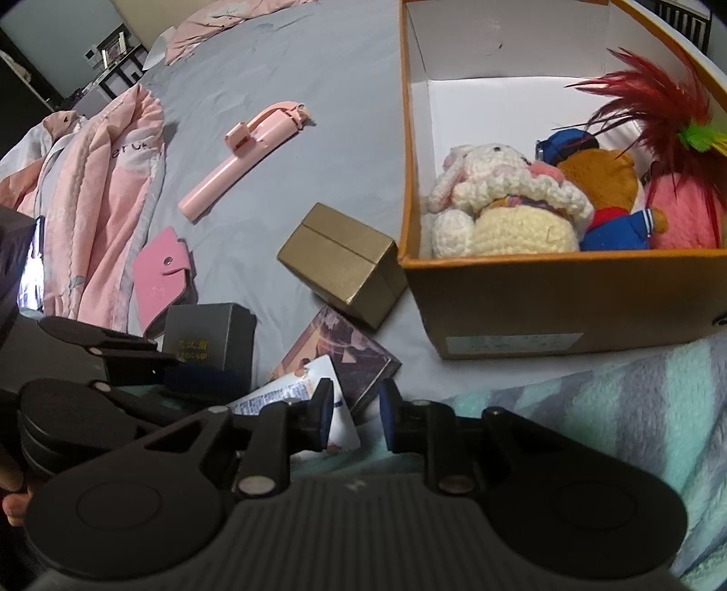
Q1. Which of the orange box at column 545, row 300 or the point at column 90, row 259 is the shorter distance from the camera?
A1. orange box at column 545, row 300

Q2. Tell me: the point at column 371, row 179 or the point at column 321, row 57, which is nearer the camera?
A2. point at column 371, row 179

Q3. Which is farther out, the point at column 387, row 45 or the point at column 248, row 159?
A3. point at column 387, row 45

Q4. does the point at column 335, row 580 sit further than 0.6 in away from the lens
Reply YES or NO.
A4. YES

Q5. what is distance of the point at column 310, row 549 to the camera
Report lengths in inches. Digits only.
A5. 1.6

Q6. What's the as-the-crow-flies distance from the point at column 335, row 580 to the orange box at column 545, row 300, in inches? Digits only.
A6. 4.5

